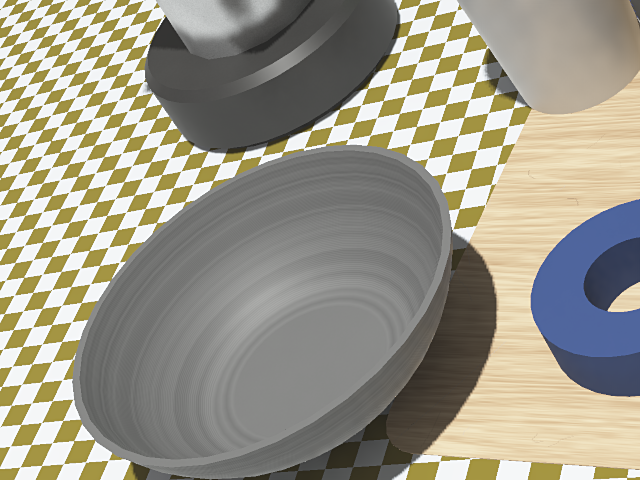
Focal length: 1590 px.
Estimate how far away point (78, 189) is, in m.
0.74
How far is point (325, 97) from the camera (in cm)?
67.4
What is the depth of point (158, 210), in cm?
69.0
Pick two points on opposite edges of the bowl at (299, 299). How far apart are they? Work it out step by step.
Physical span ≈ 14.1 cm
Endpoints: (95, 440), (446, 199)
Span in pixels = √((446 − 95)² + (440 − 199)²) = 426 px
